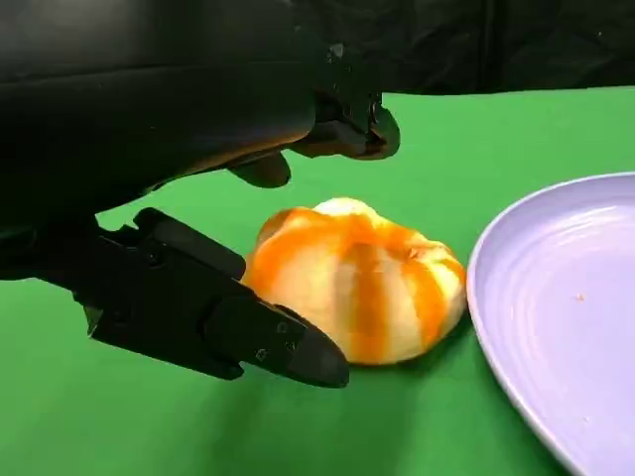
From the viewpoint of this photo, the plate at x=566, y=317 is 17 centimetres away.
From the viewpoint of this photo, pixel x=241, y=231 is 27 centimetres away.
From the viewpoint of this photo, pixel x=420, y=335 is 15 centimetres away.
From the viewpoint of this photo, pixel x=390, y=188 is 29 centimetres away.
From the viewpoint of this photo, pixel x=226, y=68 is 7 centimetres away.
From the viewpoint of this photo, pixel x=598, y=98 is 35 centimetres away.
